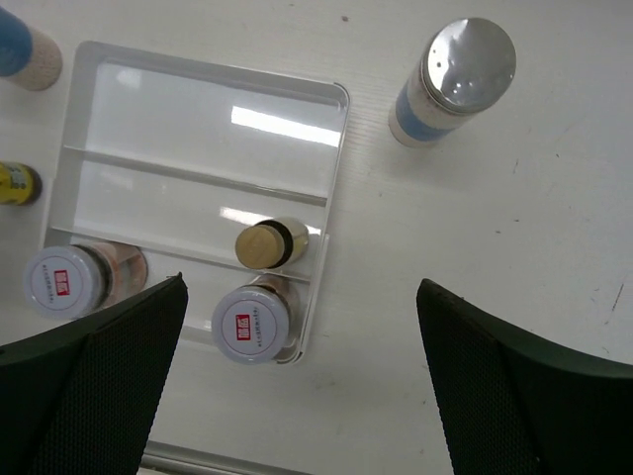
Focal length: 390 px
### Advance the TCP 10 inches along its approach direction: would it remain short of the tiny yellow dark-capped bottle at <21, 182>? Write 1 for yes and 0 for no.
0

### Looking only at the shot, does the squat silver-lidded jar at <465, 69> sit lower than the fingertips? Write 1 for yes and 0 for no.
0

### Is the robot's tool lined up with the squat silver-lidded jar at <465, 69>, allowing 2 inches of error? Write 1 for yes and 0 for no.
0

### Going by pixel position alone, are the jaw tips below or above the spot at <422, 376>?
above

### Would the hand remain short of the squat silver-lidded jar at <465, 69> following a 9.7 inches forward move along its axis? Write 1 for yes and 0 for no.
0

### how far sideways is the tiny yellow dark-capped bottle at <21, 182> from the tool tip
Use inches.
11.4 inches to the left

